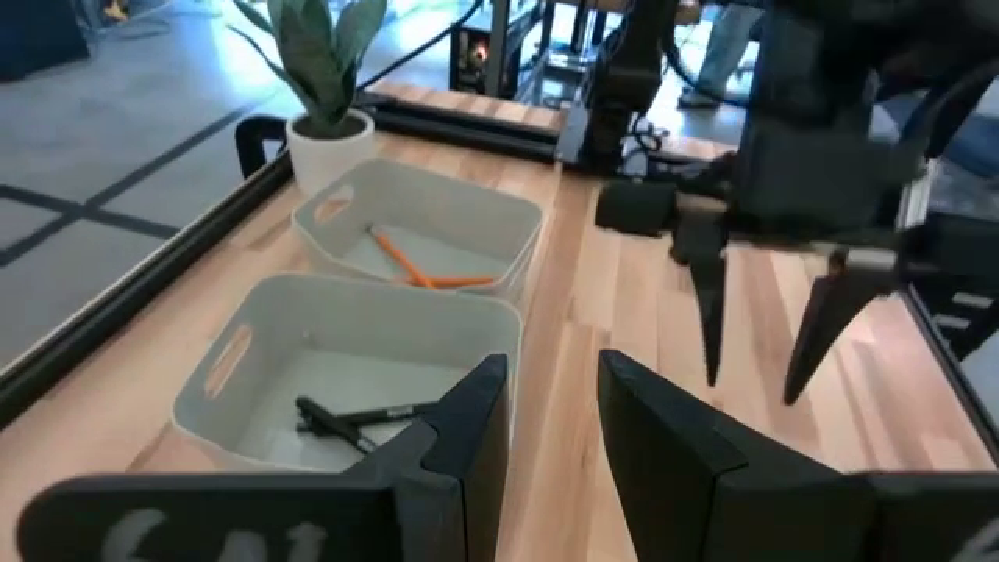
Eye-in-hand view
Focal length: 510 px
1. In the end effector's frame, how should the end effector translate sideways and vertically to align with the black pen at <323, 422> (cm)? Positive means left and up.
(+13.7, -15.4)
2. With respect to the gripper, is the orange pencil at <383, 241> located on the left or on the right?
left
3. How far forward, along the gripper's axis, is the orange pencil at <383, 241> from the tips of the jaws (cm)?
41.1
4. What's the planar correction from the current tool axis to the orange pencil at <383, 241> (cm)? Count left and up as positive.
(+13.7, -7.9)
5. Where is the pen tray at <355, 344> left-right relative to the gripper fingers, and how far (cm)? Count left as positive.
+13.2
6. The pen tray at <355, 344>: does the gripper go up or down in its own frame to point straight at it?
down
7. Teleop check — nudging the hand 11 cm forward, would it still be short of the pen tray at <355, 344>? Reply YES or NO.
YES
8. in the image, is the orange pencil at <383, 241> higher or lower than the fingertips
higher
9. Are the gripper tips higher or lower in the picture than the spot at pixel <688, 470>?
higher
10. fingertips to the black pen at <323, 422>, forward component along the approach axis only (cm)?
20.1
